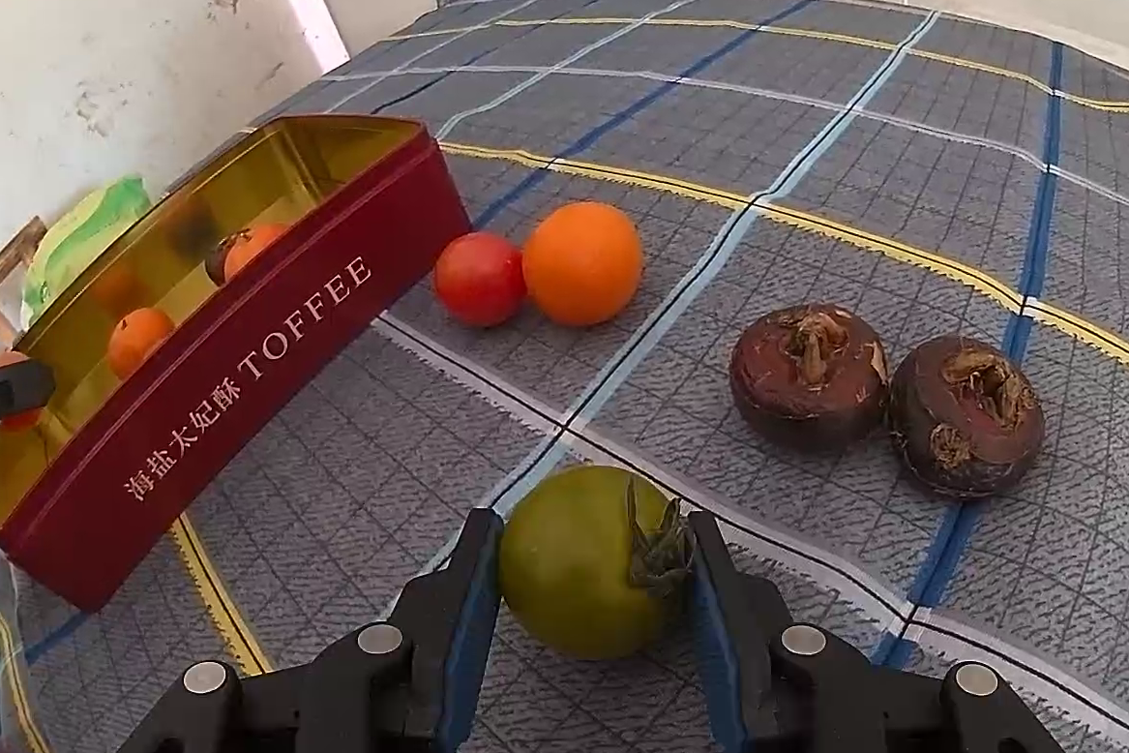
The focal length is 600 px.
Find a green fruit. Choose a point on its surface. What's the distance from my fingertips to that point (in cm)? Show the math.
Where the fingertips would meet: at (591, 535), depth ≈ 12.9 cm
Green fruit: at (593, 551), depth ≈ 10.0 cm
Ahead = object depth − fingertip depth = 10.0 − 12.9 = -2.9 cm
Right of the fingertips ≈ 0.0 cm
Down from the fingertips ≈ -0.5 cm
Total distance = √(ahead² + right² + down²) = √((-2.9)² + 0.0² + (-0.5)²) = 2.9 cm
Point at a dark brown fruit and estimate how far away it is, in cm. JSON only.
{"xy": [964, 415], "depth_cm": 11.2}
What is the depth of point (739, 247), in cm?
19.8
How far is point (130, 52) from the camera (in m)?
0.704
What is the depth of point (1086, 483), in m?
0.111
